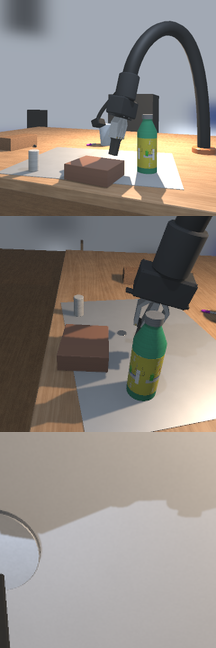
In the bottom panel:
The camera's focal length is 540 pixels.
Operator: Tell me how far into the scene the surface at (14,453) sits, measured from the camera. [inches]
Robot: Its depth is about 4.8 inches.
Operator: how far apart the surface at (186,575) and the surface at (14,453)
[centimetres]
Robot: My estimate is 5.1 centimetres.
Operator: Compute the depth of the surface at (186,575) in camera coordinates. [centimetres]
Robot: Looks like 13.8 centimetres.
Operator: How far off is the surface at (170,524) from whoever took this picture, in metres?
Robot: 0.131 metres or so.
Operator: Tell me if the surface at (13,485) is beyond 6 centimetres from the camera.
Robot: Yes
